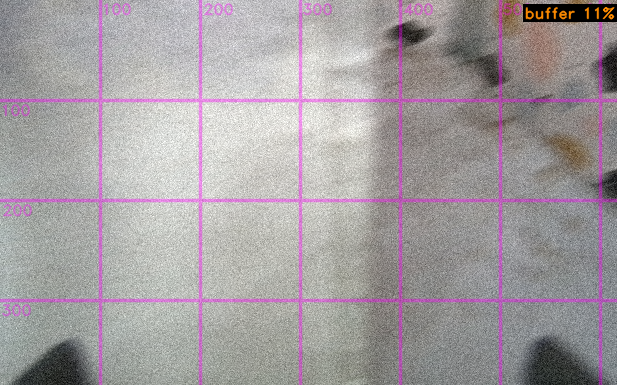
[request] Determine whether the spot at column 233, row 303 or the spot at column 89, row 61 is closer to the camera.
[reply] That's the spot at column 89, row 61.
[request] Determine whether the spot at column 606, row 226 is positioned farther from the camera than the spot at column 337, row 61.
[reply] Yes
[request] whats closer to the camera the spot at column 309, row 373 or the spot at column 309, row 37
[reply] That would be the spot at column 309, row 37.
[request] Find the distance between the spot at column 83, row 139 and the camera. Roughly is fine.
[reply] 10 cm from the camera.
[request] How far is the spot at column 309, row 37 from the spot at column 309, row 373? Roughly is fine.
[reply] Straight line: 12 cm.
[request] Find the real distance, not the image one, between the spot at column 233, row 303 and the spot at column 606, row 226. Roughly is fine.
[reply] It's about 27 cm.
